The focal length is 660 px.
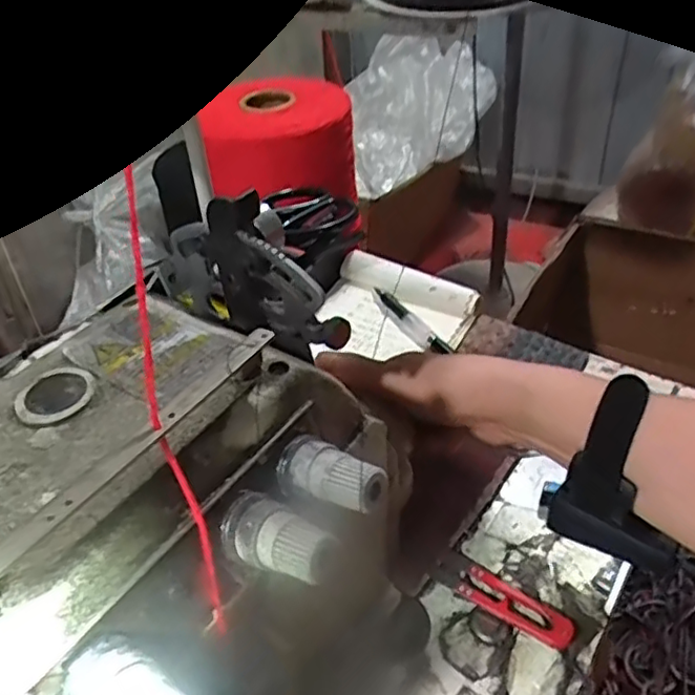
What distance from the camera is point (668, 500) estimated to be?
0.314 metres

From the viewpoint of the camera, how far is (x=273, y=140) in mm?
810

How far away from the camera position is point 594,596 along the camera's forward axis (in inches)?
16.08

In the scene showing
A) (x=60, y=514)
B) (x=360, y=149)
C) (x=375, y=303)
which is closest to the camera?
(x=60, y=514)

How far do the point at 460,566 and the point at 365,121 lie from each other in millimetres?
1579

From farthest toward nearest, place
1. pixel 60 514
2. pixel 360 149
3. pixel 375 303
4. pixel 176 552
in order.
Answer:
pixel 360 149, pixel 375 303, pixel 176 552, pixel 60 514

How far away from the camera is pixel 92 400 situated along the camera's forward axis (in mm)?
262

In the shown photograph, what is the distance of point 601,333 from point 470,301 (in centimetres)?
68.6

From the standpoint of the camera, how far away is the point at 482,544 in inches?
17.41

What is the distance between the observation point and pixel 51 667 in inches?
7.76

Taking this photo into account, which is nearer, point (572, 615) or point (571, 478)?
point (571, 478)

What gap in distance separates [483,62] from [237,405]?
180.9 centimetres

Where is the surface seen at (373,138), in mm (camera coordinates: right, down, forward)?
(71, -578, 1823)

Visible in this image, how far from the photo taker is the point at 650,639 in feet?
3.098

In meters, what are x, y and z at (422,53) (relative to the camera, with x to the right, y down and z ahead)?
(0.203, -0.795, 1.782)

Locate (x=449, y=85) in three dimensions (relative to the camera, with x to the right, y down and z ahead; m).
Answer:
(0.270, -0.691, 1.742)

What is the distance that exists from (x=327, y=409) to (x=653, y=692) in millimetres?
860

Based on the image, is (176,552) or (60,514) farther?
(176,552)

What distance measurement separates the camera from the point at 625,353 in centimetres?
117.6

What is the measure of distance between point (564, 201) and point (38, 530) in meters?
2.127

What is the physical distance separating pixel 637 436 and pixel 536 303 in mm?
738

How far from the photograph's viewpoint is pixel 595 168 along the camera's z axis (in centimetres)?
199.4
